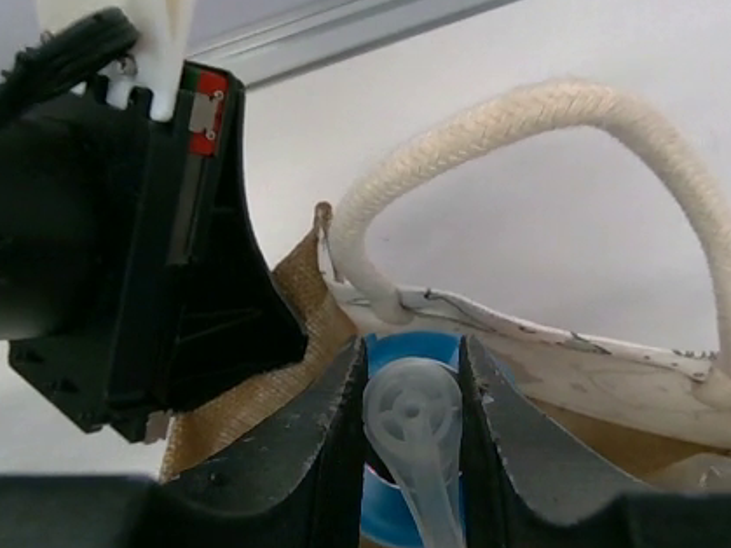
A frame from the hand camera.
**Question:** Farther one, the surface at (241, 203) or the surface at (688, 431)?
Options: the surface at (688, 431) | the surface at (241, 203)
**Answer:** the surface at (688, 431)

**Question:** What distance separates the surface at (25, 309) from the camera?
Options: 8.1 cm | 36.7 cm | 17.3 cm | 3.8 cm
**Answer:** 17.3 cm

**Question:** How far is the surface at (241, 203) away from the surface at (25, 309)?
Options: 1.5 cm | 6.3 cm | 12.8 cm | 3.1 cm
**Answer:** 6.3 cm

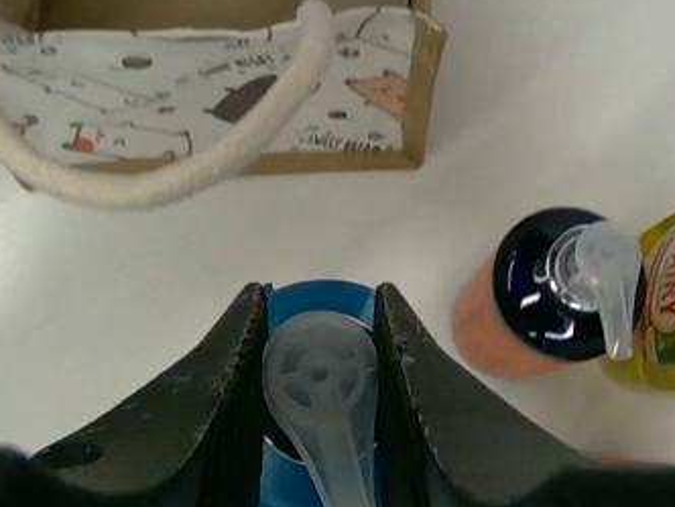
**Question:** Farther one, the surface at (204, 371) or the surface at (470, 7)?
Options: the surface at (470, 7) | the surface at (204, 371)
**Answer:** the surface at (470, 7)

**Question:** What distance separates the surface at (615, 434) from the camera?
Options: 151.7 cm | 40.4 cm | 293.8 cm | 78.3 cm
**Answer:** 40.4 cm

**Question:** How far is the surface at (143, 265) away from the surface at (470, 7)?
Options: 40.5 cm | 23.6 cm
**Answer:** 23.6 cm

